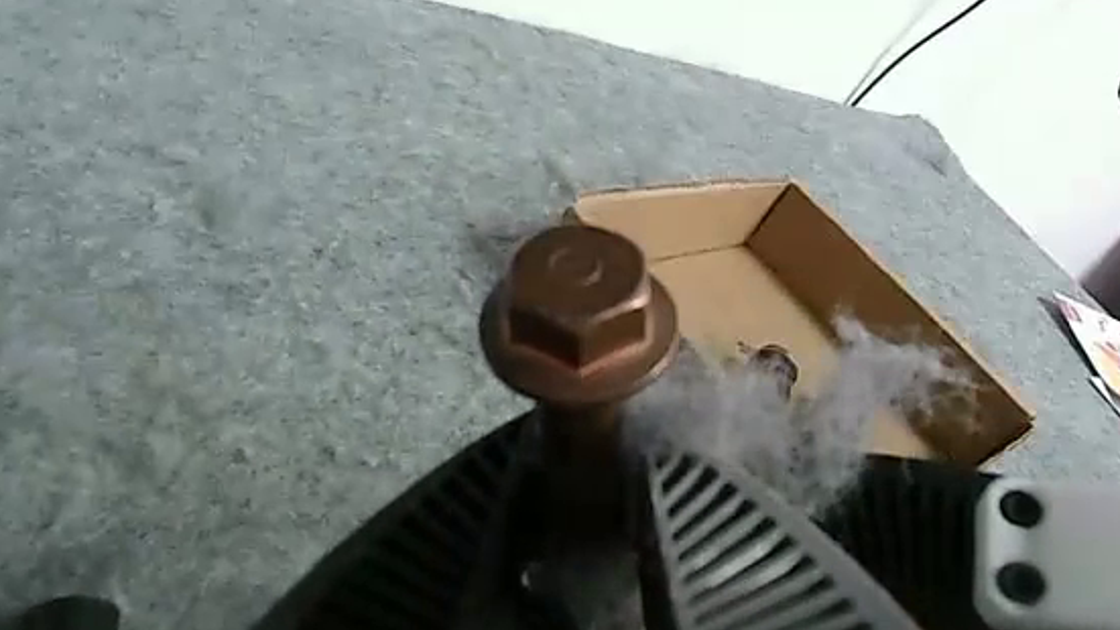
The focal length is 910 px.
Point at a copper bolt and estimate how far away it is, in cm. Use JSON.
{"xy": [580, 318], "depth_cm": 9.8}
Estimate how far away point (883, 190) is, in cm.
64.7
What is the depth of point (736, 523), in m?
0.11
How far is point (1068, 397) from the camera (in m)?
0.55
